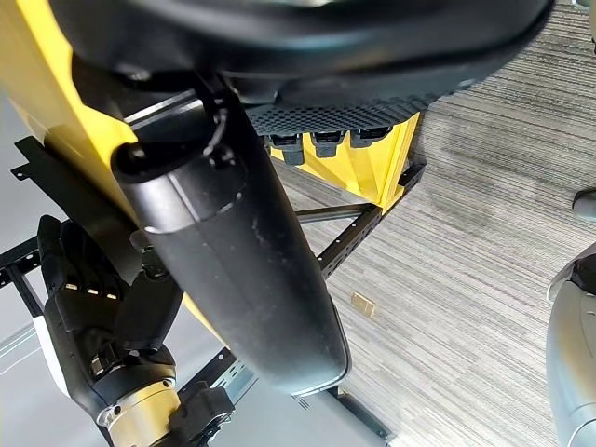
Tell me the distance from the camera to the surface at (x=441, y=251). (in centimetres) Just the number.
82.4
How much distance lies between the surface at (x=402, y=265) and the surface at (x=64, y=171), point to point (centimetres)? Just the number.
90.7
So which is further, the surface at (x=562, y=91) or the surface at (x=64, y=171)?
surface at (x=562, y=91)
